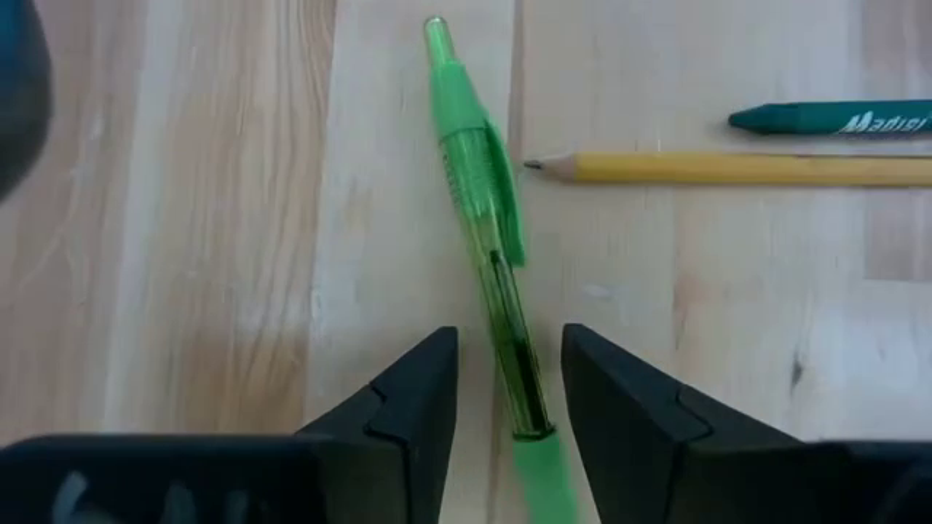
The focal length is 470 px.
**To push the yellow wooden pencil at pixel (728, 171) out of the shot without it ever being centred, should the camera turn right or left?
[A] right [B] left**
B

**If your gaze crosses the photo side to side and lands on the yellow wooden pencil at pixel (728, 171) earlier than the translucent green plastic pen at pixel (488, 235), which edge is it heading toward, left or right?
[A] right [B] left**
B

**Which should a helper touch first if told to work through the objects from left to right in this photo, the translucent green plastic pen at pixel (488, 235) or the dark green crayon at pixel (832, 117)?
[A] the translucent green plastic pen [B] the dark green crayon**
A

